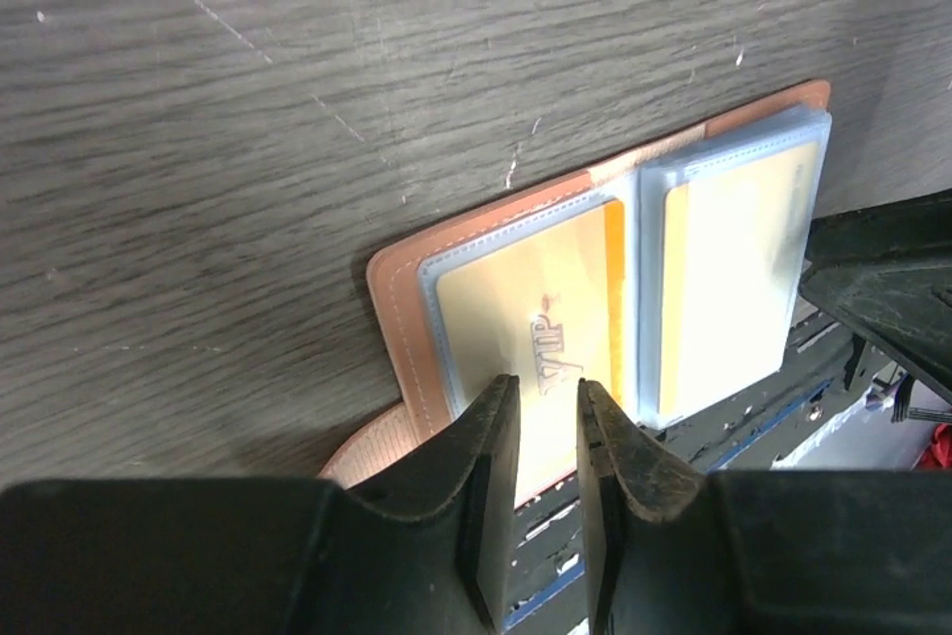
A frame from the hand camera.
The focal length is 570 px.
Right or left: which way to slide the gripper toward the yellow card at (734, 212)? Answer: right
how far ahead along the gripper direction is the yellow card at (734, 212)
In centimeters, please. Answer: 4.7
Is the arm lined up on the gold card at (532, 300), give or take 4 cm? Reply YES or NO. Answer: YES.
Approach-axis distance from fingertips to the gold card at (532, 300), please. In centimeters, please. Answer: 1.4
